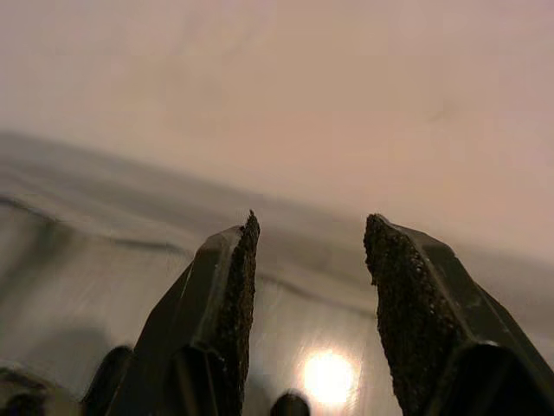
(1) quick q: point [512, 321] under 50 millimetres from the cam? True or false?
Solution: false
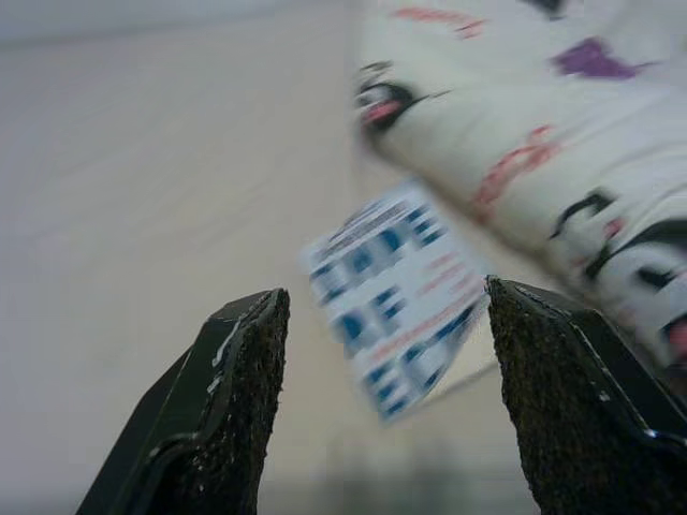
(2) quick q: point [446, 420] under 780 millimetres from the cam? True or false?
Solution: true
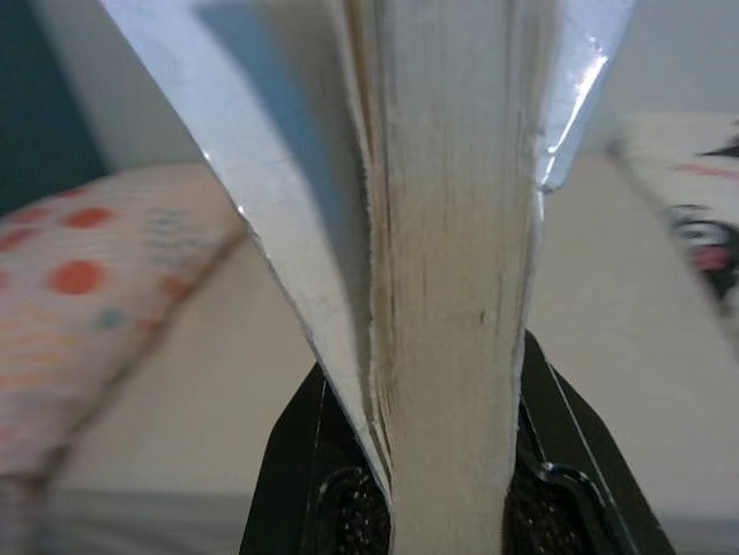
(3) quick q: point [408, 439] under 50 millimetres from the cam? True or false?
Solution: false
